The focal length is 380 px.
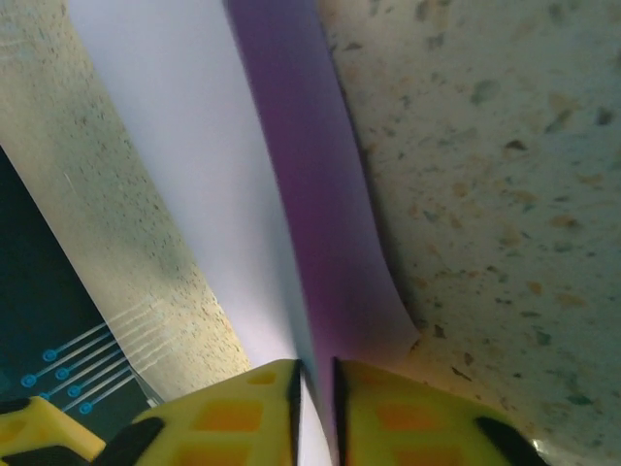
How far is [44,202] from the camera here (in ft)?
1.510

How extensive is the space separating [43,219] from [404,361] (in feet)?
2.103

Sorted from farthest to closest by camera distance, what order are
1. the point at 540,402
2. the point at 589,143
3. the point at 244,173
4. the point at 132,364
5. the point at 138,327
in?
the point at 132,364 > the point at 138,327 > the point at 244,173 > the point at 540,402 > the point at 589,143

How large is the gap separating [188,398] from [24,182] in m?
0.598

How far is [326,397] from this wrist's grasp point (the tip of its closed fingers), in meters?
0.006

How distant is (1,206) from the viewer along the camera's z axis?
1.764 ft

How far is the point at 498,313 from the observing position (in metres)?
0.064

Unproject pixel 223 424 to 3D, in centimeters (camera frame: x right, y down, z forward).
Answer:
(-1.6, 3.4, 6.8)

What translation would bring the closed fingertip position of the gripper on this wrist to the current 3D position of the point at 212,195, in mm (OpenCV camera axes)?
(-32, -47, 24)

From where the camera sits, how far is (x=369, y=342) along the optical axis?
0.085 metres

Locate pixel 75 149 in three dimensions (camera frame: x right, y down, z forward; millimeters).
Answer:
(-141, -52, 224)

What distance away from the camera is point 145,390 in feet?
2.149

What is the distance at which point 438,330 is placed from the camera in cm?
7.6

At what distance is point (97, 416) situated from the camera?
2.101ft

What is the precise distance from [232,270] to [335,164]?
0.241 ft

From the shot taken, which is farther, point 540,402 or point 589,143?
point 540,402

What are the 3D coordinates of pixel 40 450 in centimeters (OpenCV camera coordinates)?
(-8.4, 6.6, 11.7)

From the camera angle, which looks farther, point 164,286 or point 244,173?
point 164,286

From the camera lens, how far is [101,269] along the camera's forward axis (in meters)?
0.373

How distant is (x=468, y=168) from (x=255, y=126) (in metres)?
0.047

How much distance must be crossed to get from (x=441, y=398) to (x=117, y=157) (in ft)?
0.545

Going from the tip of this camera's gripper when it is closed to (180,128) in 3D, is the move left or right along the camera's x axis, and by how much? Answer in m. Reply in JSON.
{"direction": "left", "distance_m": 0.040}

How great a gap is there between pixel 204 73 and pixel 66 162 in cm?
22.3

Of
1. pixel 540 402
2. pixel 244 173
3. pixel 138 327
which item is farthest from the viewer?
pixel 138 327

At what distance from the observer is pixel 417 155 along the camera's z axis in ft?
0.200

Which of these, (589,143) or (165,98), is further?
(165,98)

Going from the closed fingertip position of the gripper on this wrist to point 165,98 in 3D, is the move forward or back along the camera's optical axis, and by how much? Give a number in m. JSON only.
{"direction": "forward", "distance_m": 0.018}
